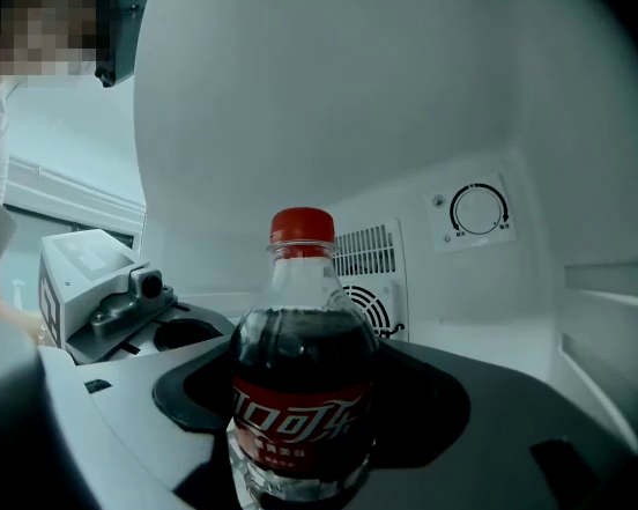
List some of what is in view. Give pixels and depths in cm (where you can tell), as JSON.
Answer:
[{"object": "white fridge", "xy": [317, 91]}, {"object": "dial", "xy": [476, 211]}, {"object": "cola bottle", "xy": [302, 383], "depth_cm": 6.8}]

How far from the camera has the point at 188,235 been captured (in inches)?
8.06

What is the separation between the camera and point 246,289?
0.263m

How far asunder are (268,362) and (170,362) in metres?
0.049

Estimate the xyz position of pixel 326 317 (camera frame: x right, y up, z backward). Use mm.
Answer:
(4, -32, -86)

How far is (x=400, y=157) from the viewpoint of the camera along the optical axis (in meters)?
0.130

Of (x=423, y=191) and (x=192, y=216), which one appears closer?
(x=423, y=191)

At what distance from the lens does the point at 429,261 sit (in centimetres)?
13.3

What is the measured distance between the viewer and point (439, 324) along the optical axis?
120mm

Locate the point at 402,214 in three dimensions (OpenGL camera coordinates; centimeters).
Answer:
(7.8, 3.7, -15.3)

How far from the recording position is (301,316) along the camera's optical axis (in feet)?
0.273

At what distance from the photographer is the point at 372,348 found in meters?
0.094

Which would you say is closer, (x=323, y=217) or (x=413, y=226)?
(x=323, y=217)

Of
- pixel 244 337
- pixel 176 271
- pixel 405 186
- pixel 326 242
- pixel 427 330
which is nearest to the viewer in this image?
pixel 244 337

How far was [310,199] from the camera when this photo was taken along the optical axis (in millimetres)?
196

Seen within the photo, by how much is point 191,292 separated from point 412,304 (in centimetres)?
26.8

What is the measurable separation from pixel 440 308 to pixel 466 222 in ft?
0.227
